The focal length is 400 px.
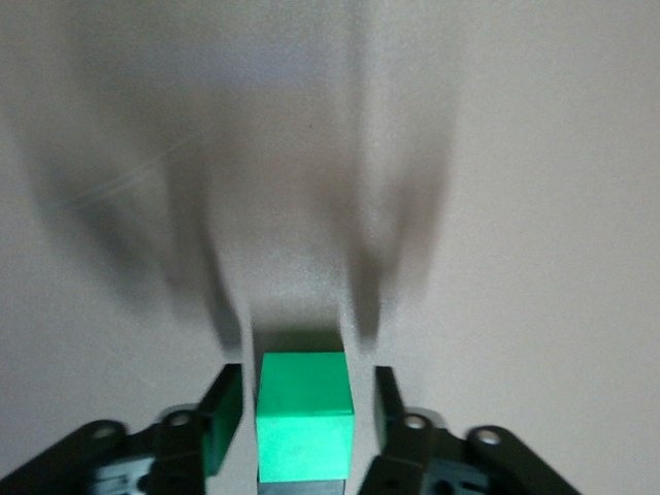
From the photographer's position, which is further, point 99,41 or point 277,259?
point 277,259

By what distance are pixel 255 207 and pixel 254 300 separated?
0.124 feet

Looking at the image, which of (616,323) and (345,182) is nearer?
(345,182)

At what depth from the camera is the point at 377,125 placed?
0.419 feet

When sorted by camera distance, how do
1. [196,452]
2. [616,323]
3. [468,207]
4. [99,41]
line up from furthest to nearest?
[616,323]
[468,207]
[99,41]
[196,452]

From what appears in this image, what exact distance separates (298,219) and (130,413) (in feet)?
0.39

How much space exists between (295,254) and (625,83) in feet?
0.40

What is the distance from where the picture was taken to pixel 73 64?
0.382 ft

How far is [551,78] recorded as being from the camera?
12.3 cm

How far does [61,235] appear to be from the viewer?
0.14 meters

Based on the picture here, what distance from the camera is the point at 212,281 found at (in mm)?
150

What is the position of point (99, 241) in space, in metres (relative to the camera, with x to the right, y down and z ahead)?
(-0.083, -0.004, 0.140)

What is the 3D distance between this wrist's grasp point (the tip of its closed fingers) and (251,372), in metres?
0.03

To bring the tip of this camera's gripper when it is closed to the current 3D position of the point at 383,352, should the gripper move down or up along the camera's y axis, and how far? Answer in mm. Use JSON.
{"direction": "up", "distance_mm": 20}

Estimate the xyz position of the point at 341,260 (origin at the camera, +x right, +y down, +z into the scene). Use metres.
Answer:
(0.003, 0.003, 0.148)

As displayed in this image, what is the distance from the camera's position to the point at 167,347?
0.16 metres

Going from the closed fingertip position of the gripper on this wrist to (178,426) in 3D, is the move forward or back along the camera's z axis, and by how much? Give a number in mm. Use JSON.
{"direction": "back", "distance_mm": 52}

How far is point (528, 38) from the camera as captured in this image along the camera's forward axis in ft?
0.39

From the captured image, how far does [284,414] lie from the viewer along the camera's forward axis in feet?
0.42

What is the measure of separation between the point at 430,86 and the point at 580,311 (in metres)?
0.11

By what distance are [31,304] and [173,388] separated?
6.3 centimetres

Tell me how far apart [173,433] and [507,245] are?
12.7 cm

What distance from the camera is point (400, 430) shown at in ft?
0.36

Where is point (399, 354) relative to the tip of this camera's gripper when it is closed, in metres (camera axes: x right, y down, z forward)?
(0.039, -0.019, 0.006)

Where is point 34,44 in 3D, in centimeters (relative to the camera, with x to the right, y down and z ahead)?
(-8.6, -5.9, 11.4)

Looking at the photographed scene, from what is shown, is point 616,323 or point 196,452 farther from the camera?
point 616,323

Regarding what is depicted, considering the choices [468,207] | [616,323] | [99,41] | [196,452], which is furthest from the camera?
[616,323]
